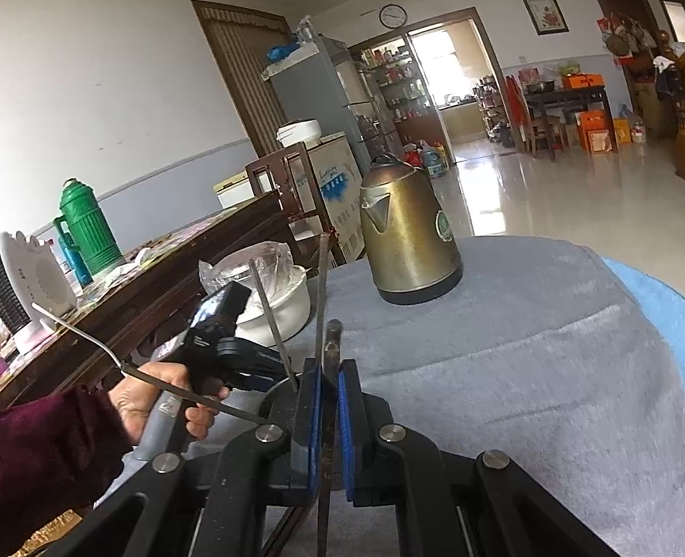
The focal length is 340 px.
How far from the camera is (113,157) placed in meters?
1.458

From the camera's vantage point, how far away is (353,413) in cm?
8.7

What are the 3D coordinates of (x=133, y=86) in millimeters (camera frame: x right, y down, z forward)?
(-1300, -1227, 1555)

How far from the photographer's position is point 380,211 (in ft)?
1.620

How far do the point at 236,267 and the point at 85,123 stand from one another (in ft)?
5.431

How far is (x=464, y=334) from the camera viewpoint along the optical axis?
431mm

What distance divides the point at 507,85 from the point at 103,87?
13.818 feet

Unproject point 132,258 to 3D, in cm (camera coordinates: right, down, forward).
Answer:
(-66.7, -6.4, 91.9)

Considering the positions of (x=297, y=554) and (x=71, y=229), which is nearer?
(x=297, y=554)

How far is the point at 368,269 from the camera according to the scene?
736mm

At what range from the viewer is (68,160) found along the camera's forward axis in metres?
1.210

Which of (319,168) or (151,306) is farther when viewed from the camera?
(319,168)

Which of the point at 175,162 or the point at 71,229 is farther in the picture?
the point at 175,162

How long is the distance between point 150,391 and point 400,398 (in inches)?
10.74

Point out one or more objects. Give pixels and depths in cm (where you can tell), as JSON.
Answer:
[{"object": "flat dark metal utensil", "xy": [326, 451]}, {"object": "wooden table", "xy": [129, 310], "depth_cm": 57.2}]

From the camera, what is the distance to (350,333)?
21.13 inches

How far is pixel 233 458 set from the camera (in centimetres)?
6.7

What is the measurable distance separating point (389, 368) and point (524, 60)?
4520 mm
